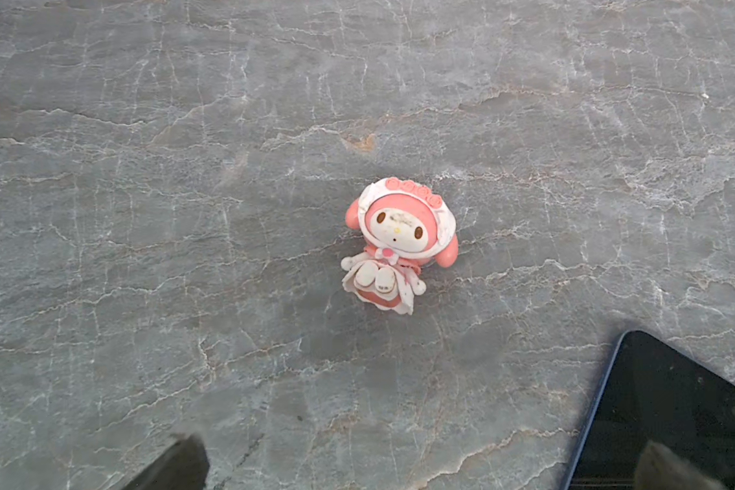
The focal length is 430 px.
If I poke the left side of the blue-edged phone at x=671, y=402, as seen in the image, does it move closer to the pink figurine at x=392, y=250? No.
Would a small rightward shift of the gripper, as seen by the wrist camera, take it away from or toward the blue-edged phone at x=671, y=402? Toward.
